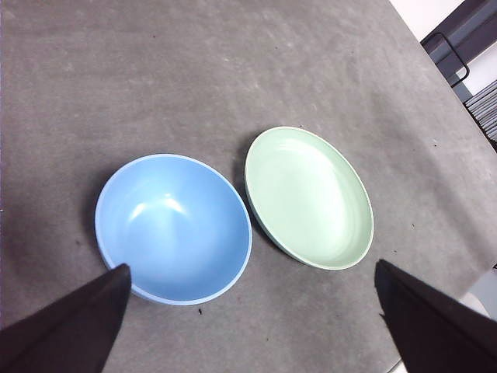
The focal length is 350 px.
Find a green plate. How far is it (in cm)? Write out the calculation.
Position in the image: (309, 201)
Endpoints: (264, 132), (353, 265)
Apparent span = sqrt((353 - 264)^2 + (265 - 132)^2) = 160 px
True span: about 19.6 cm
Distance from the camera = focal length * true span / apparent span = 350 * 19.6 / 160 = 42.9 cm
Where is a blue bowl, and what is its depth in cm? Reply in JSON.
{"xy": [172, 219], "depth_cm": 35.2}
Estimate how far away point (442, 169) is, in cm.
70.5
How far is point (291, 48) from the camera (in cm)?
62.8
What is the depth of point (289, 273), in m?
0.398
